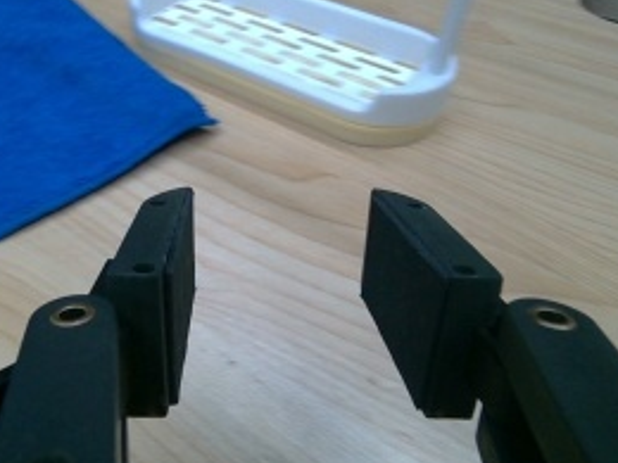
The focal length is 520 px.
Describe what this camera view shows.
A black two-fingered gripper reaches in from the bottom of the view over a light wood-grain surface, with nothing between its fingers. A blue cloth lies at the upper left, and a white plastic rack with a slotted base and a cream-coloured bottom edge stands near the top. Part of a dark grey object shows at the top right corner.
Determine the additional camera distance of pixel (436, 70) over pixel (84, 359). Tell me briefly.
Pixel (436, 70) is 16.0 cm farther back.
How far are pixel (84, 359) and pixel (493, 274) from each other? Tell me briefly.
It's about 5.7 cm.
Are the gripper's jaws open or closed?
The jaws are open.
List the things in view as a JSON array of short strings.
["black gripper fingers", "blue cloth", "white slotted rack", "wood-grain surface", "dark grey object at the top right corner"]
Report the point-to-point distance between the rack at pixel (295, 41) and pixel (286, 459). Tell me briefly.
It's about 19.5 cm.
